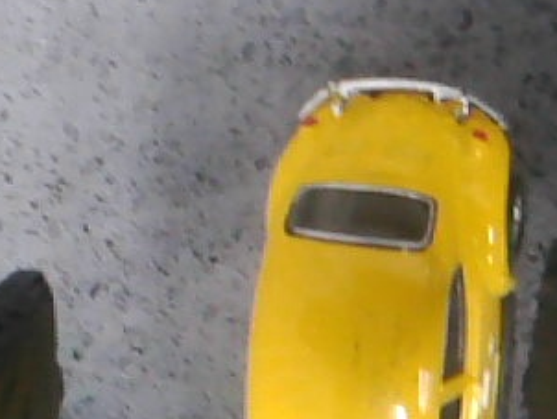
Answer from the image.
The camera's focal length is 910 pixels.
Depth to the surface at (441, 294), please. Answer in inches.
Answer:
About 5.9 in.
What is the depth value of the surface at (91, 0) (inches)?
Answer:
About 8.1 in.
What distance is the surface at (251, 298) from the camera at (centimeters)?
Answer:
About 19.8 cm.
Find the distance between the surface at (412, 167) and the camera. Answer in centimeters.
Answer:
About 15.9 cm.
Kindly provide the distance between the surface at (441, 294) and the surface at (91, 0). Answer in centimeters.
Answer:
About 10.9 cm.
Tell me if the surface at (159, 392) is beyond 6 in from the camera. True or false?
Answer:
True.
